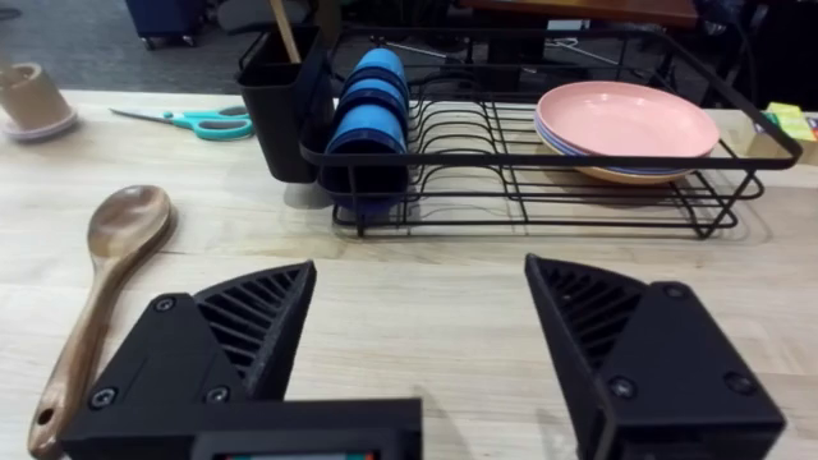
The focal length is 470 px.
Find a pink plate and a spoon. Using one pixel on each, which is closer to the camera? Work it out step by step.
Pink plate: at (617, 119), depth ~ 53.6 cm
Spoon: at (132, 219), depth ~ 42.3 cm
Depths: 42.3 < 53.6
Closer: spoon
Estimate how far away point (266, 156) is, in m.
0.42
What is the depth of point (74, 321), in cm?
35.6
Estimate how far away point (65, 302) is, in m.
0.37
